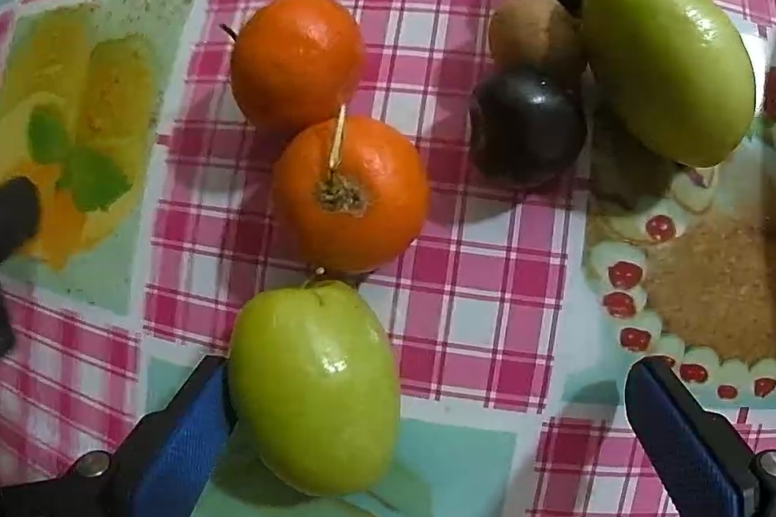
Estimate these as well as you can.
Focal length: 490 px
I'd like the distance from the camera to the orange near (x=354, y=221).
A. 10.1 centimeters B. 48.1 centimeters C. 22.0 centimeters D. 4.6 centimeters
A
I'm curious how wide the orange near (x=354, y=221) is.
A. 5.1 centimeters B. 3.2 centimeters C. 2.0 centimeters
B
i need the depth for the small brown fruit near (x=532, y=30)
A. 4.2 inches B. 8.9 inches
A
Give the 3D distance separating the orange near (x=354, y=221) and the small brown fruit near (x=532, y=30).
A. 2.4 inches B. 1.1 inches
A
